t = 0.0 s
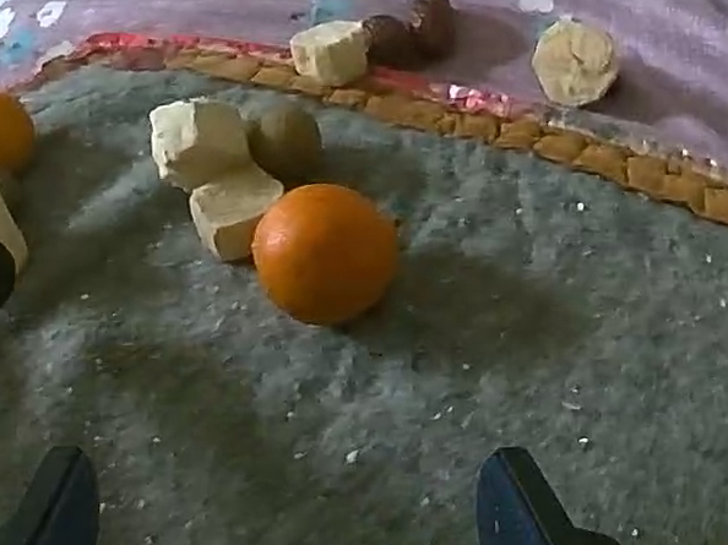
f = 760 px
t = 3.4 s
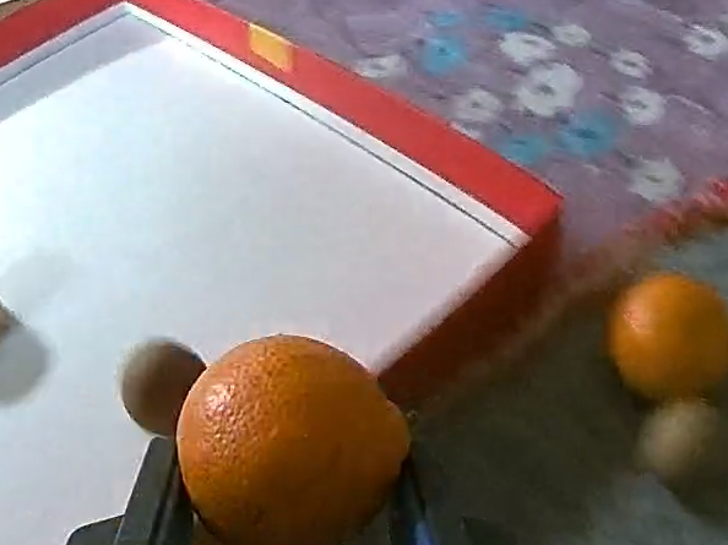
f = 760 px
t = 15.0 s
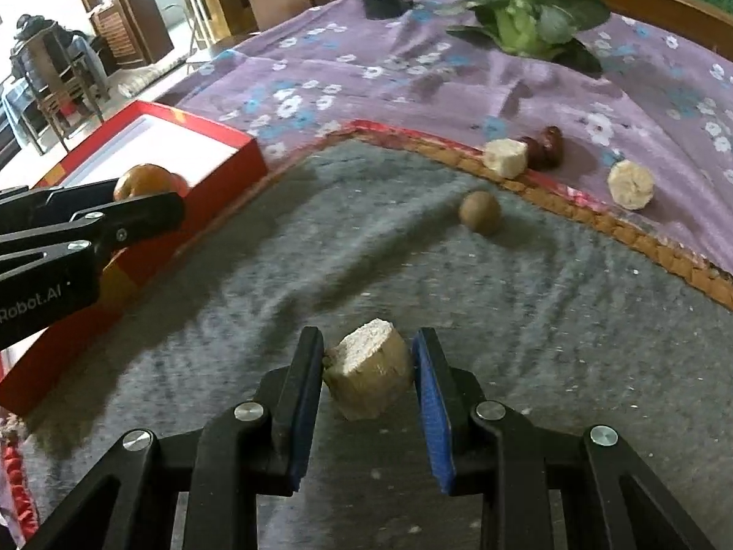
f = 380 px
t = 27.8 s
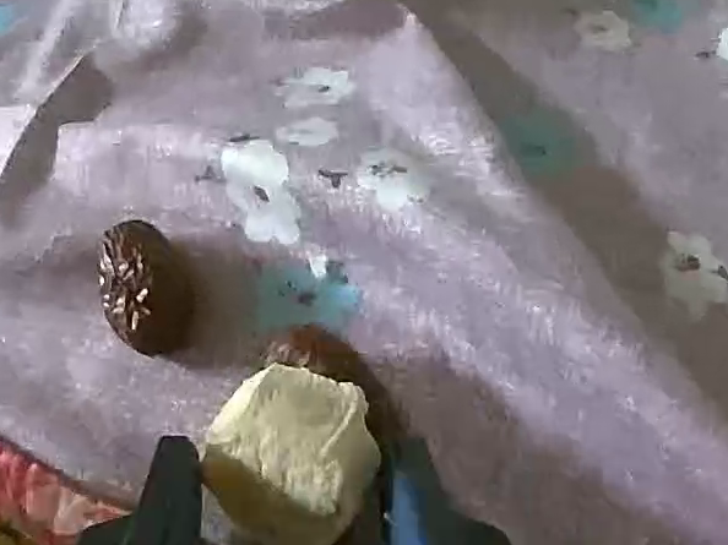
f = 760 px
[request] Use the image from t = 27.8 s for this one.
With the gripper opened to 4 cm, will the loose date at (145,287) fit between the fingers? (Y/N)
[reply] Y
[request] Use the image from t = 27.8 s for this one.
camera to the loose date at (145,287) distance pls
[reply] Its depth is about 15.3 cm.
